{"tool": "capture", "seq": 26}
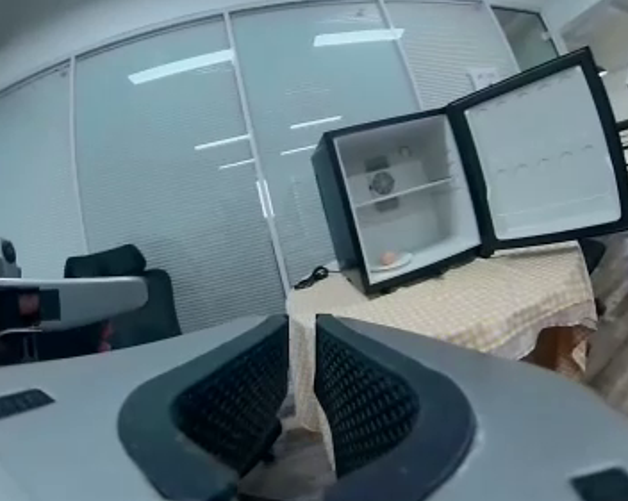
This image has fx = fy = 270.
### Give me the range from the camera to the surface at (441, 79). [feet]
5.1 feet

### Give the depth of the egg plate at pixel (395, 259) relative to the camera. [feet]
2.8 feet

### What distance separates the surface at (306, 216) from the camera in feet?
4.9 feet

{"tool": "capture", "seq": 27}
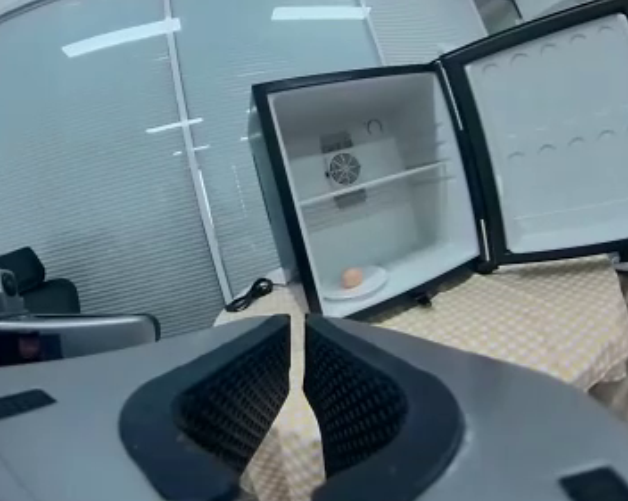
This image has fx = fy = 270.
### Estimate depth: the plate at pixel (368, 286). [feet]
1.9 feet

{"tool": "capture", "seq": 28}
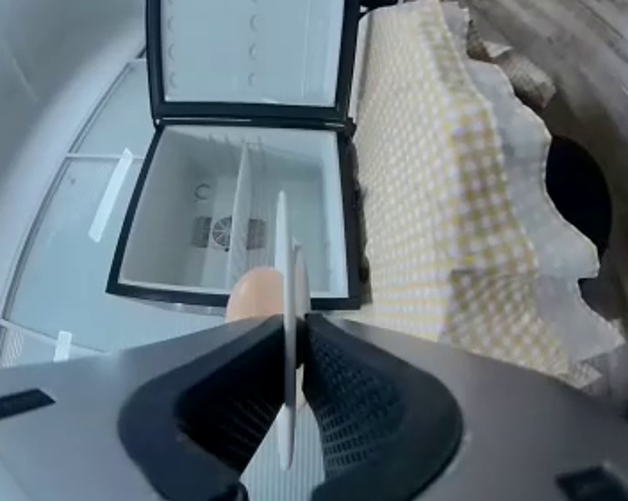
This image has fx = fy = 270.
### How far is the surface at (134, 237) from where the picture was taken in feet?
1.6 feet

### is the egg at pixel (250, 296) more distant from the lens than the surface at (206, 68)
no

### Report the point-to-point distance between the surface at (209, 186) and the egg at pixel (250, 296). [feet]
2.3 feet

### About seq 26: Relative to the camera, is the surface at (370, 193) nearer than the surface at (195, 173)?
yes

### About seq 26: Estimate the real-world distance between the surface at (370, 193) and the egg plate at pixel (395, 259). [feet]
0.8 feet

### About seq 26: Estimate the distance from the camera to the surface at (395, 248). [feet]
3.2 feet

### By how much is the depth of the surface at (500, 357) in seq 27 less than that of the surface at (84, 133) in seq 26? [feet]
2.8 feet

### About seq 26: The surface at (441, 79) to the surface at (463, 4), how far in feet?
3.1 feet

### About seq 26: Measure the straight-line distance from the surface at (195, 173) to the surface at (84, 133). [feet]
2.6 feet

